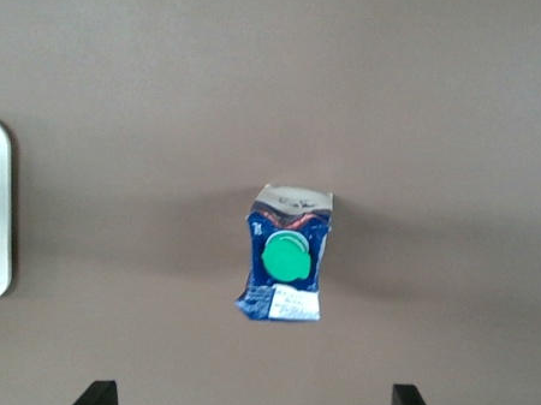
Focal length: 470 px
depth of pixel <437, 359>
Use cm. about 53.9cm
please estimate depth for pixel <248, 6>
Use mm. about 488mm
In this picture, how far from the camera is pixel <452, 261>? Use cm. about 51.4cm
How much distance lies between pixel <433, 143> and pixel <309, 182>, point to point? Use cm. about 13.9cm
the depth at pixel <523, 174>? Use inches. about 19.2in
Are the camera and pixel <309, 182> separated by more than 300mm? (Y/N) Y
